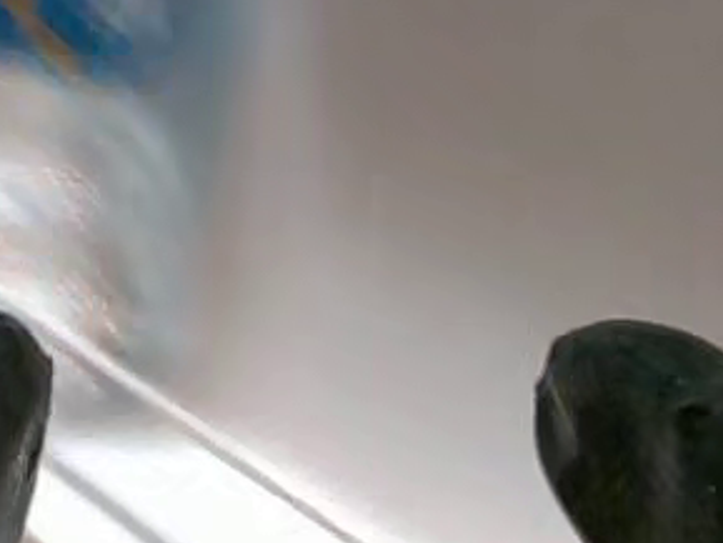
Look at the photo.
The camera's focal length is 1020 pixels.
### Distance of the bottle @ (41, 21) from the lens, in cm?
22.3 centimetres

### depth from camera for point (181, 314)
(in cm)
25.9 centimetres

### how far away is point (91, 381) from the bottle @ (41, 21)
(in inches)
3.8 inches

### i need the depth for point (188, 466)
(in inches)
10.4 inches

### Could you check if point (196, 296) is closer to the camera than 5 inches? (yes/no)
no

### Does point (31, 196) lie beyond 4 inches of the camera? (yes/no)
yes

